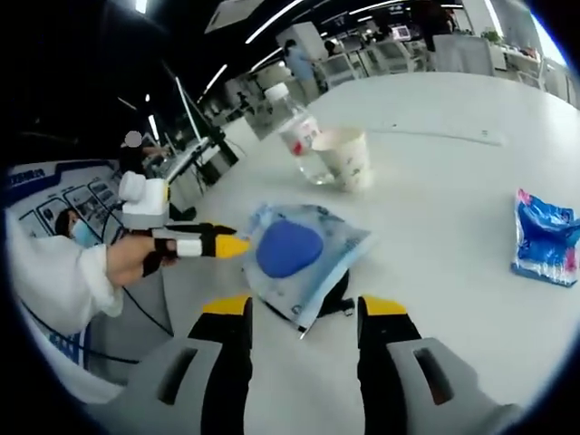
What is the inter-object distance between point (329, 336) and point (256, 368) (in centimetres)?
9.3

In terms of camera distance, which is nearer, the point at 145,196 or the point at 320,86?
the point at 145,196

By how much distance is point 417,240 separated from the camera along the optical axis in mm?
177

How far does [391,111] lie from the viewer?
39.6 cm

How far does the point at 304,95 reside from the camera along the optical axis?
3352 mm

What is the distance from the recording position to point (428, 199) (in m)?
0.200

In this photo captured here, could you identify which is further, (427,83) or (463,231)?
(427,83)

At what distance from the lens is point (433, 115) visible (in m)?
0.306

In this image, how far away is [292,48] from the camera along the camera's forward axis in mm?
2502

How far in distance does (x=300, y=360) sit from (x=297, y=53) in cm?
381.7

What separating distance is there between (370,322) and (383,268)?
0.384ft

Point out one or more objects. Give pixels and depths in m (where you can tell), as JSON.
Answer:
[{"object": "crumpled wrapper", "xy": [544, 238]}, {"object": "bottle", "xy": [297, 136], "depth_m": 0.259}, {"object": "packet", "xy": [337, 246], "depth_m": 0.179}]

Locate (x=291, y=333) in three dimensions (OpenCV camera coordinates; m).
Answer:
(-0.009, 0.128, 0.174)

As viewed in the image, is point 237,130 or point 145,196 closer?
point 145,196

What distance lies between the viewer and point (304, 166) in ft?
0.994

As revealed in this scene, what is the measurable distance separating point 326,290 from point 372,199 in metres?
0.150

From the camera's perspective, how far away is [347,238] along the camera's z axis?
0.176 metres

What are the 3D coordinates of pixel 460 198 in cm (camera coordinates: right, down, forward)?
(19.6, -1.8, 17.3)
